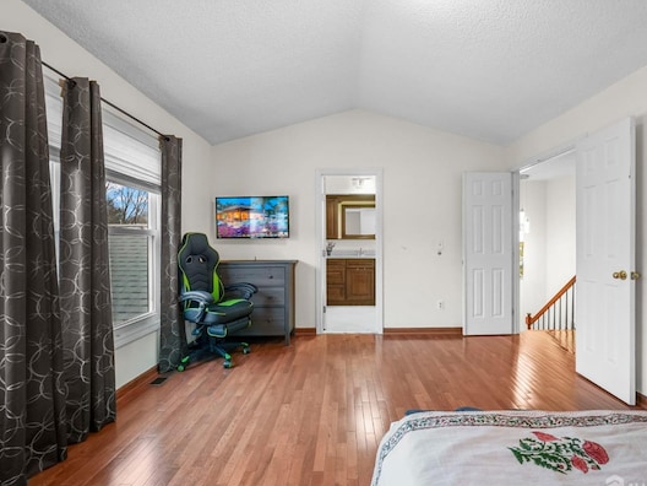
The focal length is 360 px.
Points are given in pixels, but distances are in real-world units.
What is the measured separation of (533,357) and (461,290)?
1133mm

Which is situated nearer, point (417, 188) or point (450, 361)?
point (450, 361)

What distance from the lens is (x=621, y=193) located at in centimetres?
246

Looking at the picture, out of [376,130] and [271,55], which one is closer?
[271,55]

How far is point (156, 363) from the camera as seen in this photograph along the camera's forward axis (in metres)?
3.29

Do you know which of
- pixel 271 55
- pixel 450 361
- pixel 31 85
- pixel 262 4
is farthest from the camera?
pixel 450 361

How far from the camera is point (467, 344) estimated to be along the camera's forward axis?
399cm

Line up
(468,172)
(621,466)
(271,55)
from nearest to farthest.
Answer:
(621,466)
(271,55)
(468,172)

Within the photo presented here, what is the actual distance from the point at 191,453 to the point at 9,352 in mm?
989

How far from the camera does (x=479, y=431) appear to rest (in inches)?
36.5

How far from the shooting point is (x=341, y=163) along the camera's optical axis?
451 centimetres

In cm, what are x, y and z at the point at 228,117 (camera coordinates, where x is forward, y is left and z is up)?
(389, 98, 130)

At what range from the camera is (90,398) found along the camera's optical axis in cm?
223

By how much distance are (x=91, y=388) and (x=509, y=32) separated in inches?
136

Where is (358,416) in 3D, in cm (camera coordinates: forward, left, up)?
(235, -23, -114)

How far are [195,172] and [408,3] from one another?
9.12 feet

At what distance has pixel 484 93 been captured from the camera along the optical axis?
3.30 m

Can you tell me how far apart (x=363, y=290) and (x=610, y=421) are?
18.1 ft

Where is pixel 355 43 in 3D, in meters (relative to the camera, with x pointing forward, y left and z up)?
(3.00, -0.27, 1.62)

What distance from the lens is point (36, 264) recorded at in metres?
1.82

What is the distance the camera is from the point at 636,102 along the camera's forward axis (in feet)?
7.99

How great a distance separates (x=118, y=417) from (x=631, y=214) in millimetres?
3693
